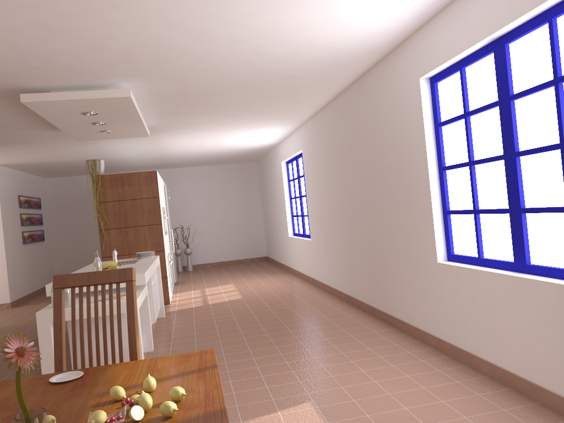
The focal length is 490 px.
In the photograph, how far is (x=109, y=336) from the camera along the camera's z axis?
4232mm

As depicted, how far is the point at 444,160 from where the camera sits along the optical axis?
148 inches

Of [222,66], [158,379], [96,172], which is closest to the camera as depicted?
[158,379]

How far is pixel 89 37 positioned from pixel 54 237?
365 inches

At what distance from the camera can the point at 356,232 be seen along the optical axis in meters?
5.58

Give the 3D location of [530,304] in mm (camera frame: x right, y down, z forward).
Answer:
(1415, 529, 2785)

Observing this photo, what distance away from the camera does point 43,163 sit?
8.85 meters

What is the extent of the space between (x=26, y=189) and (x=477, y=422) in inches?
382

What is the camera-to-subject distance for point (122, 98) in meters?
4.33

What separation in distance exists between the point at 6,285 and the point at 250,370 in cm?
643

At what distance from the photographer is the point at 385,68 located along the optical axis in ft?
14.3

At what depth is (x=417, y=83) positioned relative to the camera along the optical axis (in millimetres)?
3818

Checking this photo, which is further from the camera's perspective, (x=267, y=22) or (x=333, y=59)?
(x=333, y=59)

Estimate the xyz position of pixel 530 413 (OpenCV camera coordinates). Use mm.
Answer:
(1350, 1098, 2657)

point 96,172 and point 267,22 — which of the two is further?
point 96,172

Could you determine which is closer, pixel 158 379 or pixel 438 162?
pixel 158 379

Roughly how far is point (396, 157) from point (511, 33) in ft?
5.31

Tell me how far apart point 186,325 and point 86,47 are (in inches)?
133

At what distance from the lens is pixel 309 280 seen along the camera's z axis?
26.3 ft

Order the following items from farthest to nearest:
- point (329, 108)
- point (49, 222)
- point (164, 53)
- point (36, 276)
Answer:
1. point (49, 222)
2. point (36, 276)
3. point (329, 108)
4. point (164, 53)

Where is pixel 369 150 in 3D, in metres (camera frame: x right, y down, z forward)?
(0.88, -0.62, 4.94)

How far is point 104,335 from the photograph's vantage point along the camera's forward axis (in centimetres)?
199

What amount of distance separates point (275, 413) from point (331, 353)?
3.85 ft
